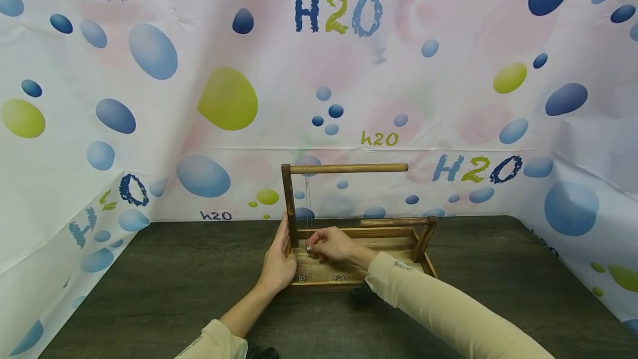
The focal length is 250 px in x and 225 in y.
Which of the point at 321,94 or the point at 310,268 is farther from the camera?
the point at 310,268

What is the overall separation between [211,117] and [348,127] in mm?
270

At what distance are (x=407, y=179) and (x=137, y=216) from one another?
63.3 cm

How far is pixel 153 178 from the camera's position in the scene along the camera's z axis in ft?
1.665

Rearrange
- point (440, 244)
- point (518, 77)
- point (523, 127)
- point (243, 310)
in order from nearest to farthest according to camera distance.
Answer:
point (243, 310) → point (518, 77) → point (523, 127) → point (440, 244)

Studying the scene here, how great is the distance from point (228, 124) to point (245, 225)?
0.309 m

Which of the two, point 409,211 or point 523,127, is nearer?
point 523,127

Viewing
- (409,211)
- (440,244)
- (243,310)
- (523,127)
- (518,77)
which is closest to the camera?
(243,310)

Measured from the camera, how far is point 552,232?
572mm

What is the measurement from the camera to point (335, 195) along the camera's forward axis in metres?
0.624

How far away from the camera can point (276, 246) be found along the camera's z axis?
1.596ft

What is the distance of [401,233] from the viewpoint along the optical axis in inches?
23.53

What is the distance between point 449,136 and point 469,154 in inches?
3.05

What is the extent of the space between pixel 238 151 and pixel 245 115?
9.4 cm

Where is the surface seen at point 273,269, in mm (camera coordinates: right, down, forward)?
(-82, 177, 447)

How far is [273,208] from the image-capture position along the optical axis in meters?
0.647

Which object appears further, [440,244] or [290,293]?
[440,244]

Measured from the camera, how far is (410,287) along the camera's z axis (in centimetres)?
36.0

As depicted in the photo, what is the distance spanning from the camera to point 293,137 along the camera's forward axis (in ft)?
1.668

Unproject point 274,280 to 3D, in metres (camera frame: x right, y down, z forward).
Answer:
(-0.076, 0.193, 0.431)

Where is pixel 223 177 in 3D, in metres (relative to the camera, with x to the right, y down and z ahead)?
(-0.220, -0.005, 0.575)

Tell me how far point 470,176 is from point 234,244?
59.3 centimetres

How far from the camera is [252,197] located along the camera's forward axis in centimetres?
61.8
